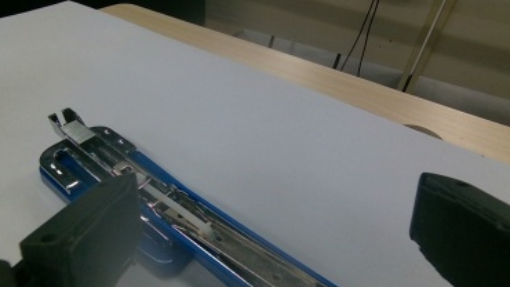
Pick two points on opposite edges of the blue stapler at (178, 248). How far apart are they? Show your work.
Real size ≈ 4.8 cm
Opposite edges: (161, 274), (209, 204)
Size in pixels = √((209 - 161)² + (274 - 204)²) = 85 px
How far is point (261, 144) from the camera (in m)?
0.243
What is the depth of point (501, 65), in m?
1.079
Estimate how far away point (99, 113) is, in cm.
26.4
